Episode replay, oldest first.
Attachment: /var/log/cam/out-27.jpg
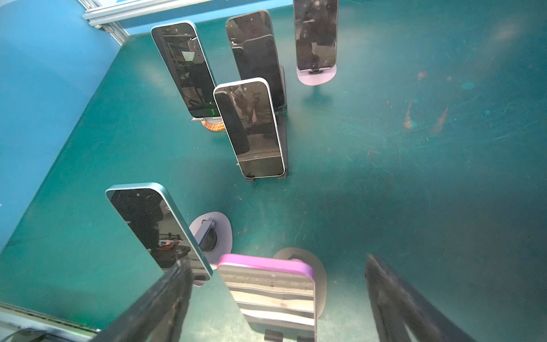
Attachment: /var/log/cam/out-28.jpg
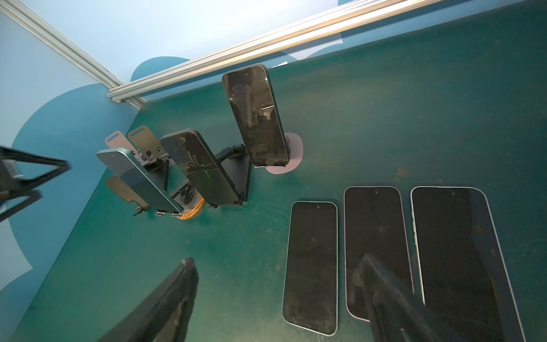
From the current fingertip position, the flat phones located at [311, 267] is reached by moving five centimetres to the right, sixteen centimetres down and eleven centimetres forward.
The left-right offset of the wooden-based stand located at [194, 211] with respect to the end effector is sixteen centimetres to the left.
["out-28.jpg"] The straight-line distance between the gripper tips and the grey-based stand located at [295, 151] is twenty-eight centimetres.
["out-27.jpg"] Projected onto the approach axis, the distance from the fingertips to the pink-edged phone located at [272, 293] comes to three centimetres.
